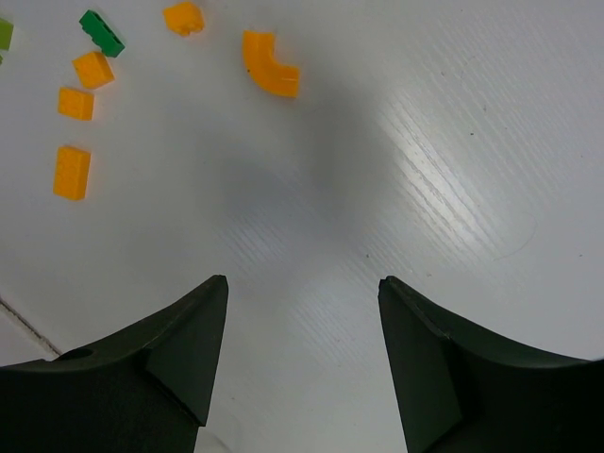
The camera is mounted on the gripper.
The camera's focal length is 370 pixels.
Operator: In a horizontally mirrored copy of this shot, the orange square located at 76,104 sits on which side of the curved orange plastic brick located at 279,79, left or right? Return JSON.
Robot: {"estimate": "right"}
Operator: To tow the small orange brick located at 92,68 over to the curved orange plastic brick located at 279,79, which way should the robot drag it, right or left? Return JSON.
Robot: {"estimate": "right"}
Operator: Coming at the orange square from the side nearest the gripper: is that from the right or left in the image? Return JSON.
Robot: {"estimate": "right"}
